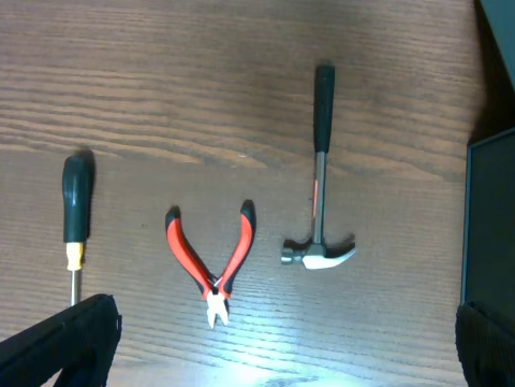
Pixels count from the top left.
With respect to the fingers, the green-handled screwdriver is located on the left.
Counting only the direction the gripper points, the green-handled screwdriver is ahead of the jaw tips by 21 cm.
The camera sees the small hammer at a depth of 30 cm.
